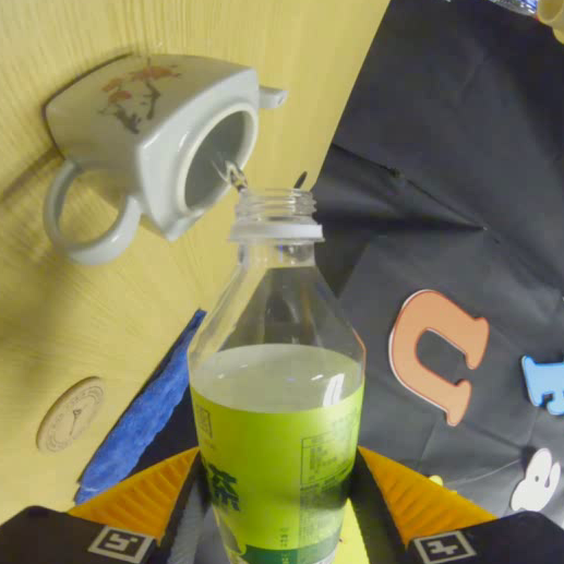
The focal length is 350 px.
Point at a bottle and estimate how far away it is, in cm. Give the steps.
Location: (275, 358)
Endpoints: (190, 384), (363, 387)
Size in the image = √((363 - 190)² + (387 - 384)²) = 173 px
Real size ≈ 5.4 cm
Distance = focal length · real size / size in the image = 350 · 5.4 / 173 = 10.9 cm
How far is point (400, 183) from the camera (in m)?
0.989
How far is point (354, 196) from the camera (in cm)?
94.5
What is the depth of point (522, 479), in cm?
71.0
